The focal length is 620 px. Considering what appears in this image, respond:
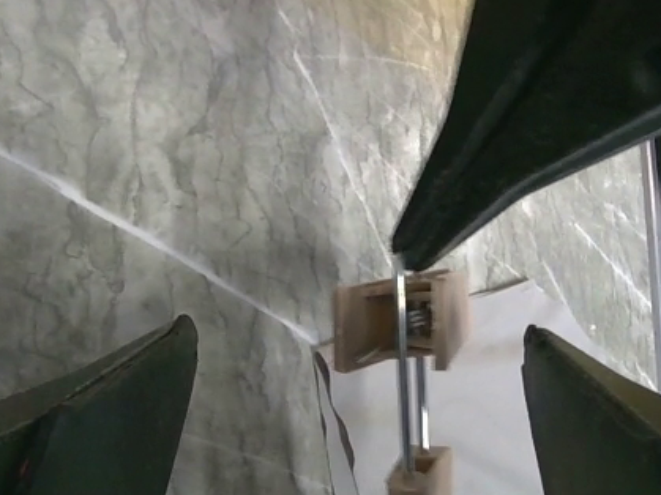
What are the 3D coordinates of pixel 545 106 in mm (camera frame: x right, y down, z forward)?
(35, -23, 97)

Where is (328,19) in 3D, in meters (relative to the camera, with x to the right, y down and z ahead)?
(0.000, -0.082, 0.226)

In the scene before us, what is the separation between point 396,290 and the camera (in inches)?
5.53

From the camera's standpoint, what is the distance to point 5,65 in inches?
6.17

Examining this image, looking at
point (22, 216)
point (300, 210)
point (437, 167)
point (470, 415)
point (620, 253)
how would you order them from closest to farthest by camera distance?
1. point (437, 167)
2. point (22, 216)
3. point (300, 210)
4. point (470, 415)
5. point (620, 253)

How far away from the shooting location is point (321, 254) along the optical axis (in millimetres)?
207

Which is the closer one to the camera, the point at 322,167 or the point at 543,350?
the point at 543,350

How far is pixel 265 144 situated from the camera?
7.90 inches

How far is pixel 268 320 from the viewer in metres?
0.191

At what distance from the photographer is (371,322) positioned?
0.476 ft

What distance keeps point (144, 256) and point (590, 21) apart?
127 mm

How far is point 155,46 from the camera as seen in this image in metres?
0.182

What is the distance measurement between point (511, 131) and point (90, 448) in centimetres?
8.6

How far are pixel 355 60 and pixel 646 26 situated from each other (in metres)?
0.163

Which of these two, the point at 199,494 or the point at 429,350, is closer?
the point at 429,350

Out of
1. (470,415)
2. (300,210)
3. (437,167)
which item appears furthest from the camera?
(470,415)

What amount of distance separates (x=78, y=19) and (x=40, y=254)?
0.064 metres

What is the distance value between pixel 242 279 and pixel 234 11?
8.6cm

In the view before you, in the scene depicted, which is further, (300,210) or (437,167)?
(300,210)

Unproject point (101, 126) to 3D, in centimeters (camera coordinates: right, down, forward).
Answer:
(-6.0, -3.2, 16.9)

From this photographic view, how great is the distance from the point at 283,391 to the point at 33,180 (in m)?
0.090

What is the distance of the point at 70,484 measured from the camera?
9.3cm

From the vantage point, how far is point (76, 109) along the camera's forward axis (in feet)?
0.543
